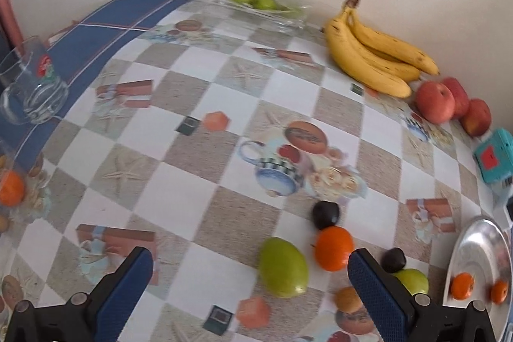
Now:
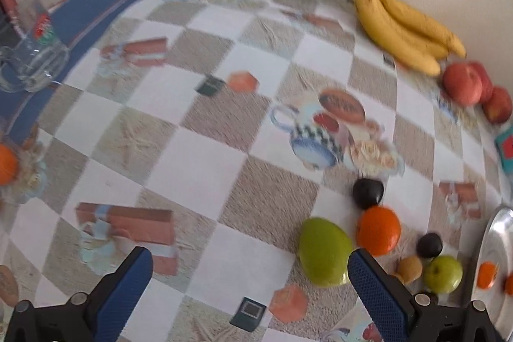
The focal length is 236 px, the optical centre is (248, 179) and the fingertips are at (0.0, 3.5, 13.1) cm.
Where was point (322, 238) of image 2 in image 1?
[281, 256]
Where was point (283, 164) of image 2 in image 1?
[248, 193]
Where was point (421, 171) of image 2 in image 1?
[385, 192]
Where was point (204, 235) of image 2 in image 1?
[181, 253]
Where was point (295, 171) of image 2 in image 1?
[259, 198]
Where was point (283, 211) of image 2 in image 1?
[248, 232]
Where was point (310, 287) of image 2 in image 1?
[272, 298]
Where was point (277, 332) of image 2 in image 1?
[244, 337]
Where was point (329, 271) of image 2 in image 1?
[286, 284]
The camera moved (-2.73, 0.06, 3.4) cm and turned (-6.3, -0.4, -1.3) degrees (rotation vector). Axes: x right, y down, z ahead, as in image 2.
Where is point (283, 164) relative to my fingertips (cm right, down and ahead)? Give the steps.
Same point in image 1: (248, 193)
Lens distortion: small
Corrected for the turn = (248, 193) rotated by (6.3, 0.4, 1.3) degrees = (250, 167)
Shift in x = 250 - 283 = -33 px
Pixels from centre = 250 - 248 = 2 px
Depth = (focal length × move right - pixels from centre × move ahead) / shift = (236 × (-2.73) - 2 × 3.4) / (-33) = (-644.28 - 6.8) / (-33) = -651.08 / (-33) = 19.7 cm
Right of the camera = (x - centre x) × depth / focal length = (283 - 248) × 19.7 / 236 = 2.9 cm
Down from the camera = (y - centre y) × depth / focal length = (164 - 179) × 19.7 / 236 = -1.3 cm
Offset = (right, down, depth) - fingertips = (2.9, -1.3, 19.7) - (0.0, 3.5, 13.1) = (2.9, -4.8, 6.6) cm
If I closed now, would that point be between the fingertips? no
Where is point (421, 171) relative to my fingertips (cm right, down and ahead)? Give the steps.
Same point in image 1: (385, 192)
Lens distortion: too large to triangulate
Estimated depth ≈ 20.7 cm
Right of the camera ≈ 18.9 cm
Down from the camera ≈ -0.9 cm
Offset = (right, down, depth) - fingertips = (18.9, -0.9, 20.7) - (0.0, 3.5, 13.1) = (18.9, -4.4, 7.6) cm
If I closed now, would that point be between the fingertips? no
